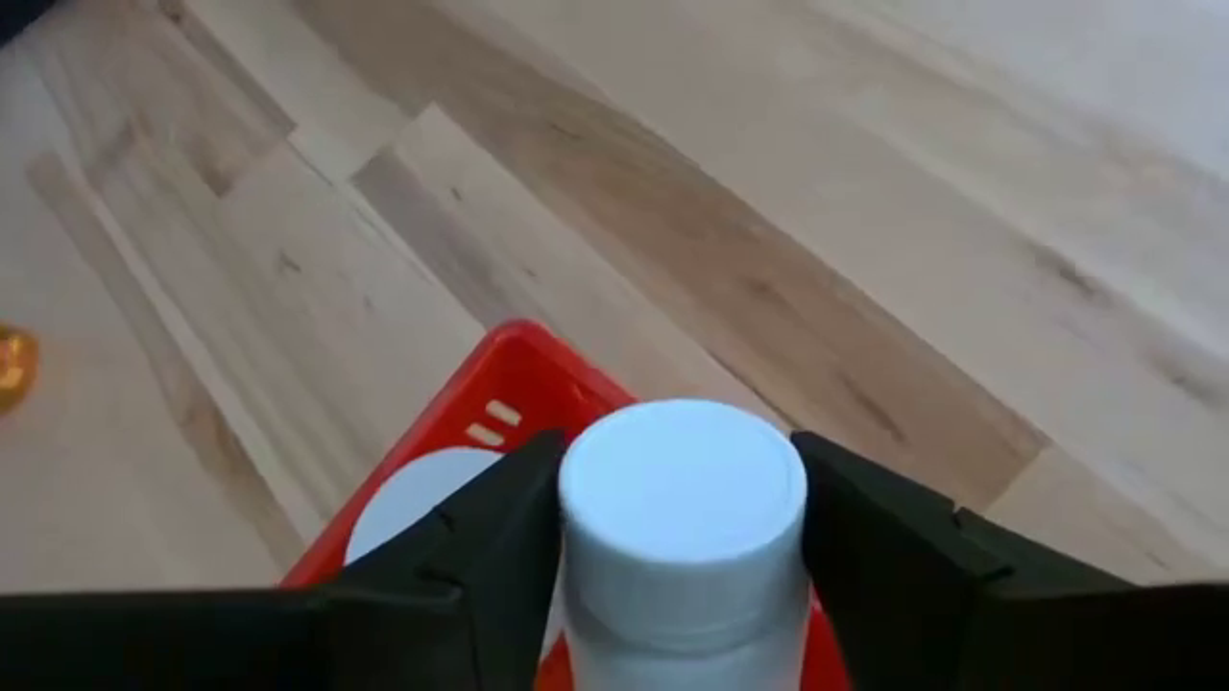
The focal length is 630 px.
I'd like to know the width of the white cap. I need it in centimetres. 3.0cm
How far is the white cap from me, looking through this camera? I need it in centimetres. 8.5cm
